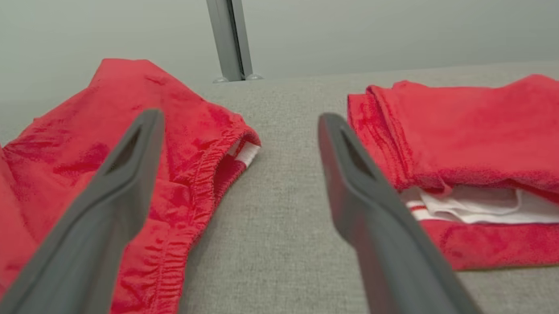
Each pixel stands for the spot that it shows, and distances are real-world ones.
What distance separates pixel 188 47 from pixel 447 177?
0.636 meters

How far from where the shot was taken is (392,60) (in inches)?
29.23

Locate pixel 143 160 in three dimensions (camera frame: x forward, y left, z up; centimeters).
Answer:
(8.8, 3.1, -0.1)

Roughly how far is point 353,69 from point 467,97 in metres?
0.471

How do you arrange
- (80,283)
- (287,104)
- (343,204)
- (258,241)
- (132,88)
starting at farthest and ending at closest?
(287,104)
(132,88)
(258,241)
(343,204)
(80,283)

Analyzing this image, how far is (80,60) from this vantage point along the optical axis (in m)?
0.799

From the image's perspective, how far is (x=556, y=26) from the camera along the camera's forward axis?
0.677 meters

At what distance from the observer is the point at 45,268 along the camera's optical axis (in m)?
0.063

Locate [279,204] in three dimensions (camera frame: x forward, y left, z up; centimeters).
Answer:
(28.3, 0.1, -3.2)

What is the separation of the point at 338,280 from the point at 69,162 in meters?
0.221

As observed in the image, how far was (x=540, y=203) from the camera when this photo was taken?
237 millimetres

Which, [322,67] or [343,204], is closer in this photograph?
[343,204]

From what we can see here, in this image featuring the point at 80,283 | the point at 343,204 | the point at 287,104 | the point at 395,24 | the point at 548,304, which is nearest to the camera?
the point at 80,283

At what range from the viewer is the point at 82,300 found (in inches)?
2.43

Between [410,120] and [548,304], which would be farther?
[410,120]

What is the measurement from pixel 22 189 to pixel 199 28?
532mm

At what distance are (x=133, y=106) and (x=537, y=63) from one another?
0.449 metres

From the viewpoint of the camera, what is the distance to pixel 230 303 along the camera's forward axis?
22.9cm

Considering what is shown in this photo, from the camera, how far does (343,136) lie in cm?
10.0

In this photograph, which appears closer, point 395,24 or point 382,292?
point 382,292

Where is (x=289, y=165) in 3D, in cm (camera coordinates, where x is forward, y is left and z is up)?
(31.6, -0.7, -0.6)

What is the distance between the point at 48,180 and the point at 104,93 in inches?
3.12

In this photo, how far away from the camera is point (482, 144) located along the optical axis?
25.3cm
